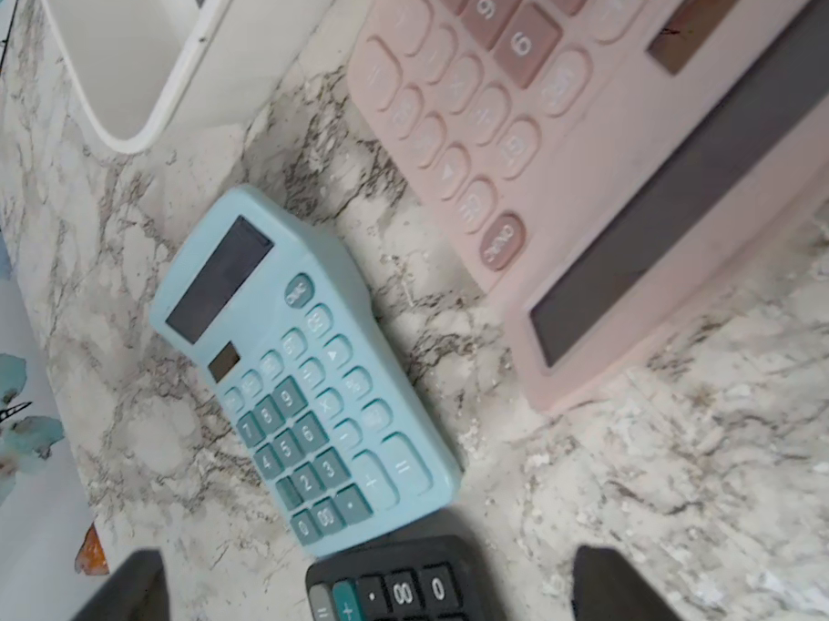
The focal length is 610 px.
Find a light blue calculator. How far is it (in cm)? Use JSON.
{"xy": [263, 294], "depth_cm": 26.5}
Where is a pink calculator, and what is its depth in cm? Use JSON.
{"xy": [658, 32], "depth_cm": 14.2}
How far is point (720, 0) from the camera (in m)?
0.132
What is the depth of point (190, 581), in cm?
43.4
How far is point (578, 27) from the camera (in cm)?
15.7
